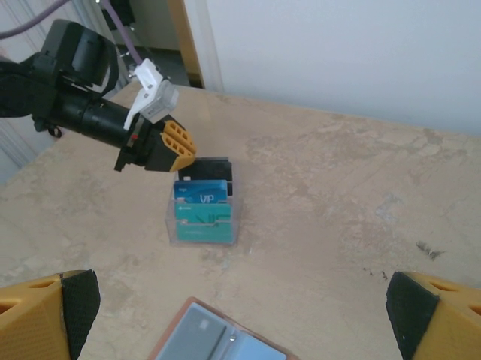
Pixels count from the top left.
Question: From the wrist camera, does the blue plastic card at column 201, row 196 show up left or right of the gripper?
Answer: The blue plastic card at column 201, row 196? left.

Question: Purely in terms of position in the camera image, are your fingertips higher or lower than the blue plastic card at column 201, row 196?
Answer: In the camera image, the fingertips appear lower than the blue plastic card at column 201, row 196.

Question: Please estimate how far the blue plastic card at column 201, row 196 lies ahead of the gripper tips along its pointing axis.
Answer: 0.332 meters.

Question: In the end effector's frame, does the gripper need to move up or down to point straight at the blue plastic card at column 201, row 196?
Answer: Move the gripper down.

